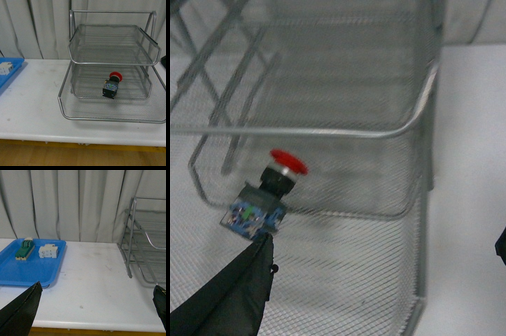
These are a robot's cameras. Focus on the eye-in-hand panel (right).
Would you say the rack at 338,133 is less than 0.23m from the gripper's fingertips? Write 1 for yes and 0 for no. 1
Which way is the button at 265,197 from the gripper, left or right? left
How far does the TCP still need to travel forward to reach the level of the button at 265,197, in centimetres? roughly 11.3cm
